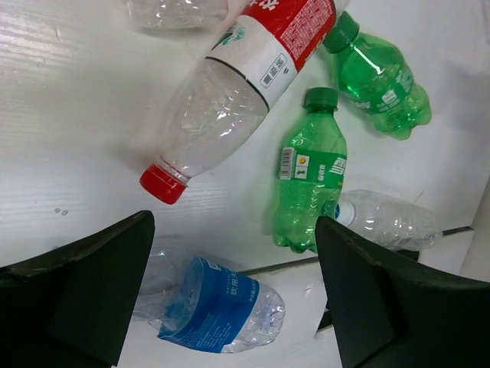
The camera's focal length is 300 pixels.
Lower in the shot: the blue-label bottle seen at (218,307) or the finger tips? the blue-label bottle seen at (218,307)
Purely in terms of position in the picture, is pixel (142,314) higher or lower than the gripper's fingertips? lower
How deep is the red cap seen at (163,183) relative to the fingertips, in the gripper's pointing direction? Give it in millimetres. 55 mm
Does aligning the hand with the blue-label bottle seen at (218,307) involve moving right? no
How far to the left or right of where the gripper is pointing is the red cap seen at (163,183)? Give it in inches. left 2.1 in
